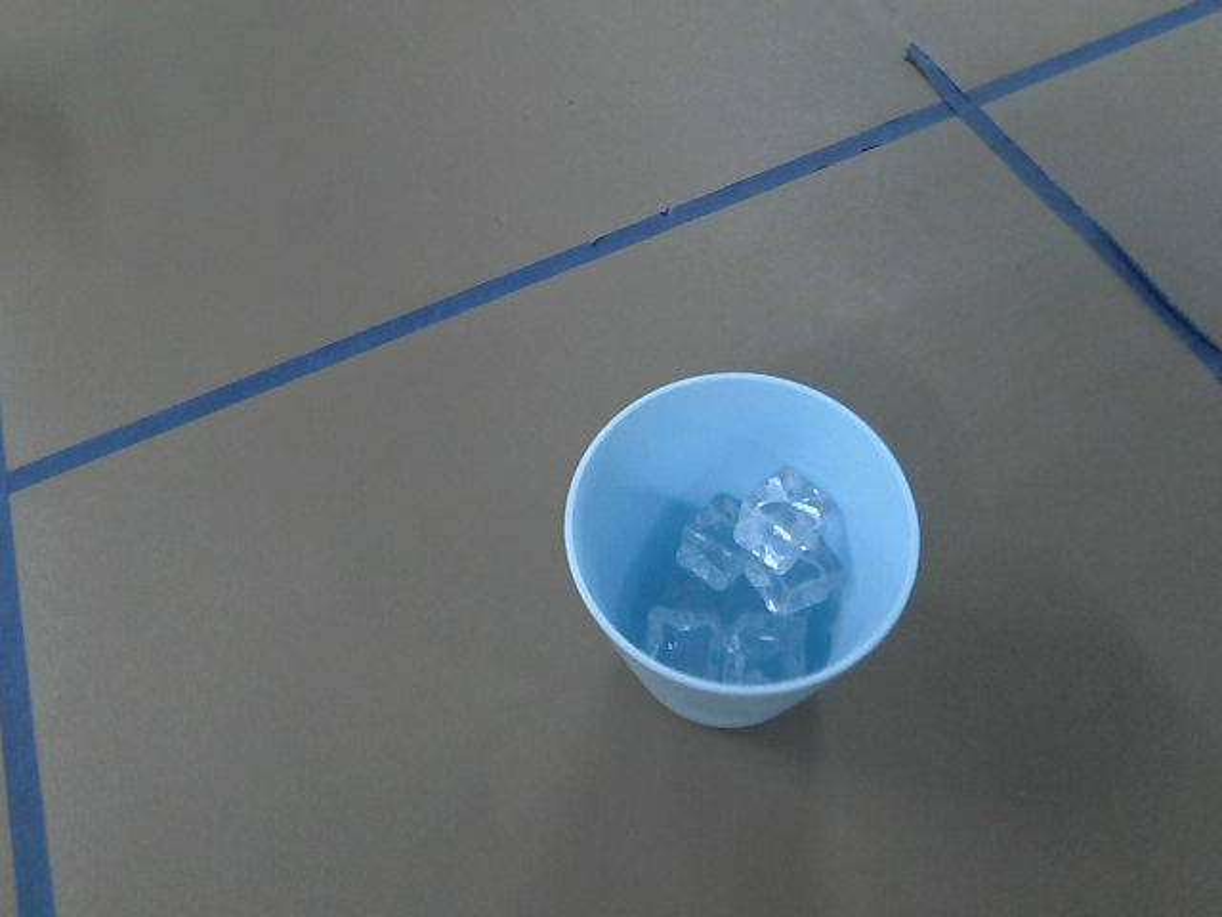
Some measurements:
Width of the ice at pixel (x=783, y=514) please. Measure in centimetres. 2.2
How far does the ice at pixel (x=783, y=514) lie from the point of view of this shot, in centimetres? 23.2
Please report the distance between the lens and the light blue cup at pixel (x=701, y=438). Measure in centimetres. 22.5
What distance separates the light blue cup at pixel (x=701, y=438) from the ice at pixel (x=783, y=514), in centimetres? 3.0
